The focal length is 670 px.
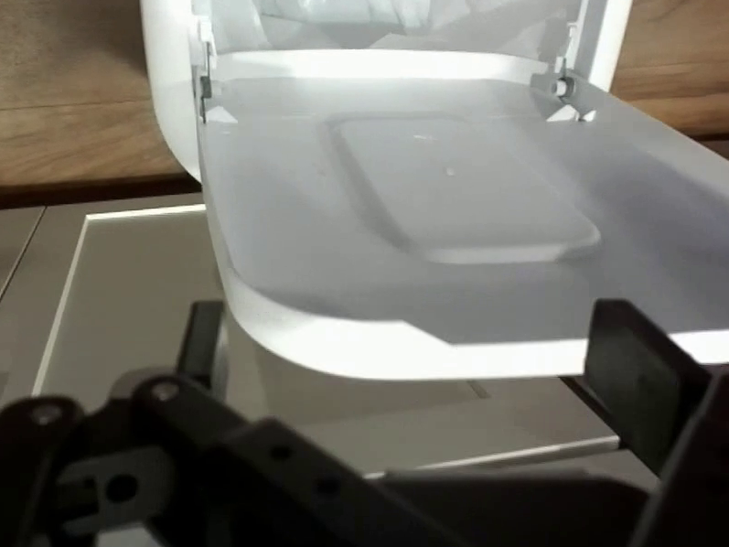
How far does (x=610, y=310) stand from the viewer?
0.523 ft

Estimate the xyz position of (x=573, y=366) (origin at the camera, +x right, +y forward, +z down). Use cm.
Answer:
(7.4, 25.2, 3.3)

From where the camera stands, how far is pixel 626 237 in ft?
1.08

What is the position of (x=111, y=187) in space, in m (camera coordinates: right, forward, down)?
(-0.387, 0.987, -0.132)

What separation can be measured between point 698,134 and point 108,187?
1.01m

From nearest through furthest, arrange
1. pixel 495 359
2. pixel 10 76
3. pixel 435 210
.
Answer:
pixel 495 359 < pixel 435 210 < pixel 10 76

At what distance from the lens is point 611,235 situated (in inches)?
12.99

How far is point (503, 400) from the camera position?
18.95 inches

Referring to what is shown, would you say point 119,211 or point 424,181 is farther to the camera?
point 119,211

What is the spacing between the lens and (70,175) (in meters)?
0.96

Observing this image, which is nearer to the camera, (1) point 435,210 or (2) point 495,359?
(2) point 495,359

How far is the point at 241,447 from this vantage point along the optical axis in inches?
3.60

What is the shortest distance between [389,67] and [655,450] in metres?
0.40

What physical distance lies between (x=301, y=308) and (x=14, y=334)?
39.8 cm

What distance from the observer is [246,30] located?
1.861 feet

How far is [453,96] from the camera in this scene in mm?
480

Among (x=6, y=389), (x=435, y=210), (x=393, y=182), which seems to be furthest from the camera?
(x=6, y=389)

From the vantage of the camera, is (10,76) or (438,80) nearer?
(438,80)

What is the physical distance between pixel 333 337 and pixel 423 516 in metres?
0.16

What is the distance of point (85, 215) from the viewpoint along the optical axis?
2.645 ft

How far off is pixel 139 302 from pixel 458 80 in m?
0.34

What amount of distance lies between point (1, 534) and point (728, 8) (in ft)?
4.38

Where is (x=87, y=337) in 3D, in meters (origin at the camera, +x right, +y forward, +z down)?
(-0.230, 0.536, 0.054)
